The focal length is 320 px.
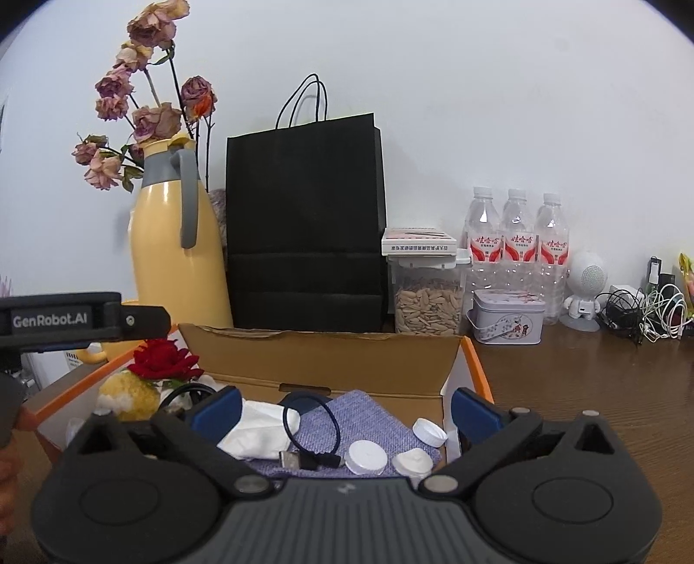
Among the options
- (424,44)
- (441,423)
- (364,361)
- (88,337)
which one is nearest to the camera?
(88,337)

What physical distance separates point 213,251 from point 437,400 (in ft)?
1.117

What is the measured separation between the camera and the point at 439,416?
28.6 cm

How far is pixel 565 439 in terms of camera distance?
6.5cm

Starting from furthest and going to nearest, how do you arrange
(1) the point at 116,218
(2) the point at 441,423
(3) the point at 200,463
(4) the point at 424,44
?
(1) the point at 116,218 > (4) the point at 424,44 > (2) the point at 441,423 > (3) the point at 200,463

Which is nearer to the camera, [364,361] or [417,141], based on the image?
[364,361]

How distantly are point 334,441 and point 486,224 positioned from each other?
1.374ft

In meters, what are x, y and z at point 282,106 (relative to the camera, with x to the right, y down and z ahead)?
(-0.124, -0.389, 0.509)

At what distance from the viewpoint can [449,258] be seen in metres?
0.400

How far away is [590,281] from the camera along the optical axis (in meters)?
0.432

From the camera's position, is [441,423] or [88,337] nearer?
[88,337]

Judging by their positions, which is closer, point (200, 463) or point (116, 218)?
point (200, 463)

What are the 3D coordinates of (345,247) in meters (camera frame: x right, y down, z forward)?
(-0.004, -0.093, 0.458)

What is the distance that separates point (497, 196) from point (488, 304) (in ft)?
0.691

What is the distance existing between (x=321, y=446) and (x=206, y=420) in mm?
125

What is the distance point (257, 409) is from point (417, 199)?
1.447 ft

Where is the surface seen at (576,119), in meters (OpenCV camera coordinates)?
(0.421, -0.356, 0.401)

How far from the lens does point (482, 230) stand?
18.69 inches

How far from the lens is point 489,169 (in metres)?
0.478

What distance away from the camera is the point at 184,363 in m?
0.219

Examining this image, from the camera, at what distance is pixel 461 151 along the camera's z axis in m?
0.479

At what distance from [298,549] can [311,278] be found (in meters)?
0.455

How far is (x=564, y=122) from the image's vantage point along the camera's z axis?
410 mm
